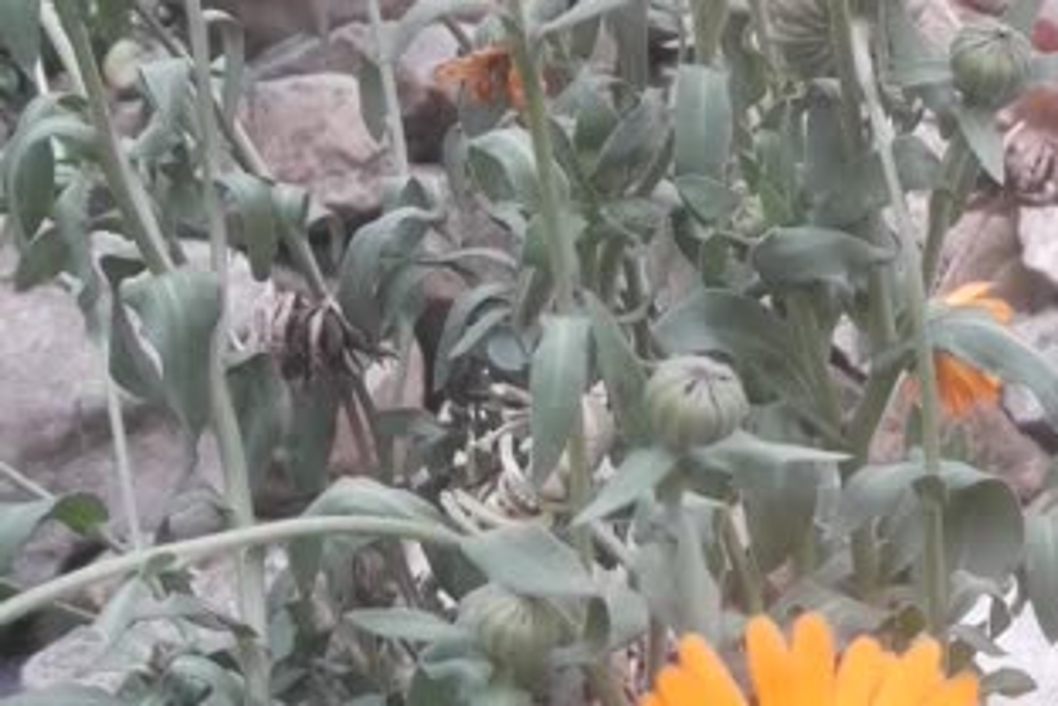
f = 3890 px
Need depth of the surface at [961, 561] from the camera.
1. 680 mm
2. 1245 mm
1.
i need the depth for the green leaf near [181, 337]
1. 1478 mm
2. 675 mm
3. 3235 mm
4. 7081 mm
2.
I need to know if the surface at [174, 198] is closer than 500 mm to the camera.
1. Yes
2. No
2.
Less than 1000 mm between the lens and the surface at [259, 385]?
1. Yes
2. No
1.
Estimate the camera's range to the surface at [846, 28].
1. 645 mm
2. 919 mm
1.
